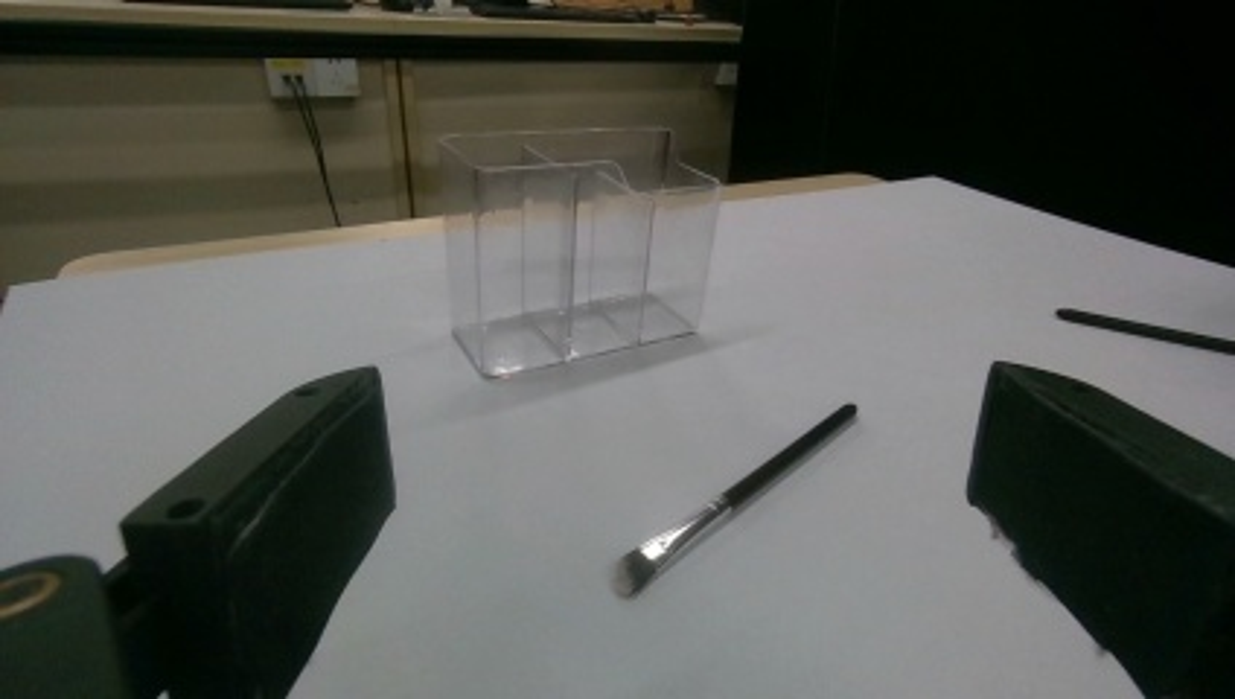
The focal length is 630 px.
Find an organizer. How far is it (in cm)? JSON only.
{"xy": [581, 211], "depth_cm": 27.7}
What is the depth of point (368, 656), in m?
0.177
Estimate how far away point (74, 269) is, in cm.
42.6
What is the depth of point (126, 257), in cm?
44.4
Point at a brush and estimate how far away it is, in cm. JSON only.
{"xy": [642, 566], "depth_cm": 20.8}
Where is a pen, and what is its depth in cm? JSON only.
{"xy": [1087, 318], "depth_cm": 40.0}
